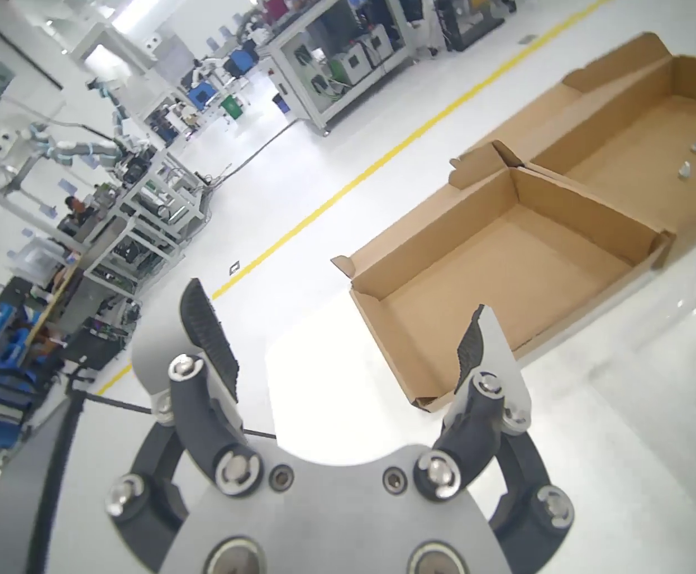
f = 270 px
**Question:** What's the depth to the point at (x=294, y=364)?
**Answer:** 1.7 feet from the camera.

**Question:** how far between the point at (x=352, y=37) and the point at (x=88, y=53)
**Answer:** Roughly 15.4 feet.

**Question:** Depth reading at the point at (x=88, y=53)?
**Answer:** About 12.5 feet.

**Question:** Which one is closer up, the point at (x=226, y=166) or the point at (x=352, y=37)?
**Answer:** I'd say the point at (x=352, y=37).

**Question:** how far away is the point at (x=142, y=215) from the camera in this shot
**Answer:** 10.7 feet, roughly.

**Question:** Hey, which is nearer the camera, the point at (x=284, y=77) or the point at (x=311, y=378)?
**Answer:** The point at (x=311, y=378) sits closer.

